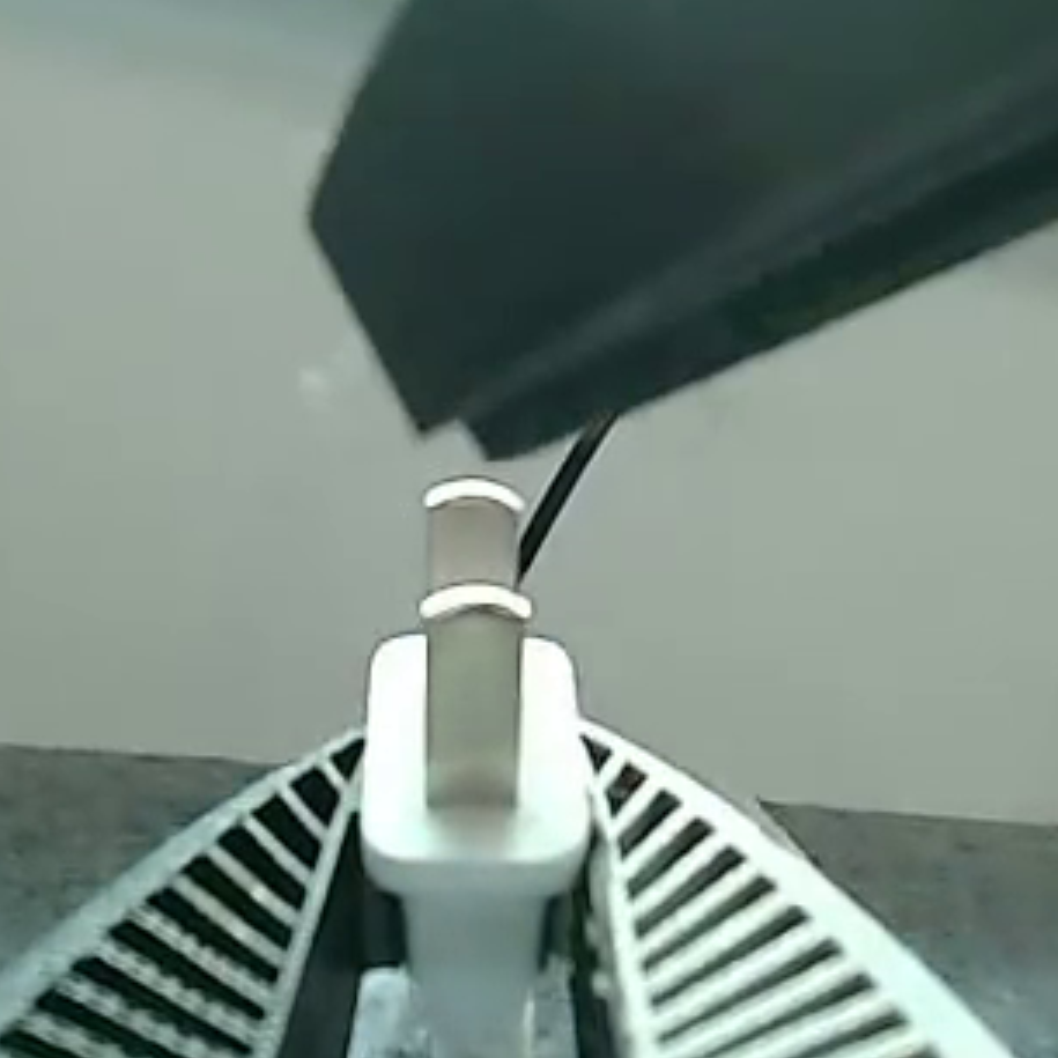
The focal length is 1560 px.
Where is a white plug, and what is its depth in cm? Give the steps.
Location: (476, 761)
Edge pixels: (362, 815), (587, 815)
Size in pixels = 587 - 362 = 225 px
True size ≈ 1.7 cm
Depth = focal length × true size / size in pixels = 1560 × 1.7 / 225 = 11.8 cm
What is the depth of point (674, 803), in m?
0.117
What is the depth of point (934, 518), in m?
0.538
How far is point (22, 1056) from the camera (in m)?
0.089
